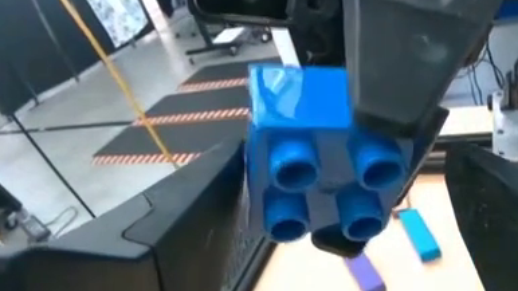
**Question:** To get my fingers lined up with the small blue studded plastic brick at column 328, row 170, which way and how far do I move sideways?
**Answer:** left: 0.006 meters

